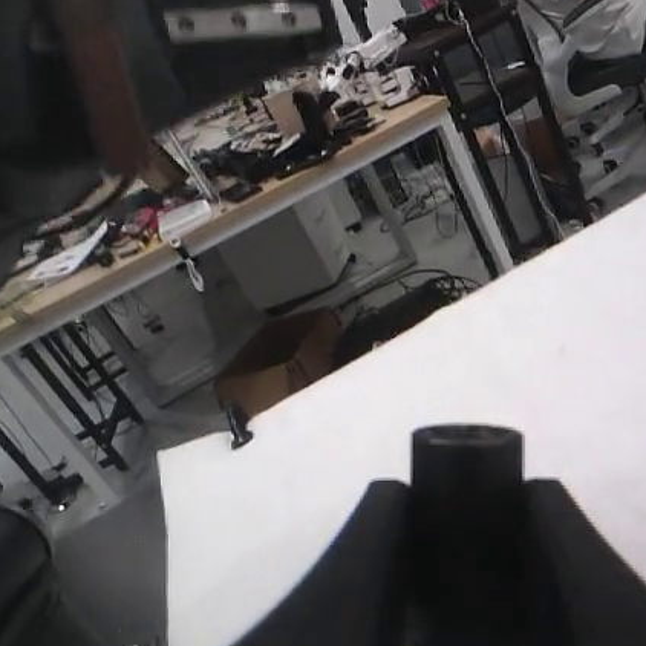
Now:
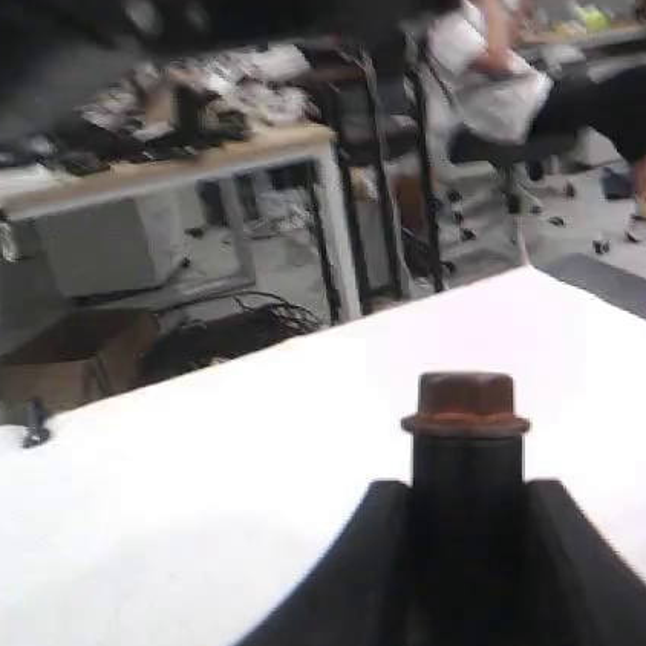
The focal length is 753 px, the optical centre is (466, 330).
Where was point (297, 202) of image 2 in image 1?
[437, 176]
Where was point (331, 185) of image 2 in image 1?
[458, 152]
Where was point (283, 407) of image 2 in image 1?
[438, 379]
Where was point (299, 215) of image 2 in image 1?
[443, 187]
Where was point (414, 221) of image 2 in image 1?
[550, 165]
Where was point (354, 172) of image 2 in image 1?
[481, 132]
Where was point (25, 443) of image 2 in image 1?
[233, 445]
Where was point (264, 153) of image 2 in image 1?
[389, 138]
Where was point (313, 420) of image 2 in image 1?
[465, 386]
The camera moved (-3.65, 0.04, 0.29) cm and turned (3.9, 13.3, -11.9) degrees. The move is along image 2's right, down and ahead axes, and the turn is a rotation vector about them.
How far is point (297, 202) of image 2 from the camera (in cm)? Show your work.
In image 1: (437, 176)
Lens distortion: small
Corrected for the turn = (437, 176) rotated by (-3.9, -13.3, 11.9) degrees = (288, 203)
Parallax in x = 288 − 297 = -9 px, too small to triangulate
Depth by eye ≈ 340.8 cm
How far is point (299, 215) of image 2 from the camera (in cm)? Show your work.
In image 1: (443, 187)
Lens distortion: small
Corrected for the turn = (443, 187) rotated by (-3.9, -13.3, 11.9) degrees = (292, 216)
Parallax in x = 292 − 299 = -7 px, too small to triangulate
Depth by eye ≈ 340.6 cm
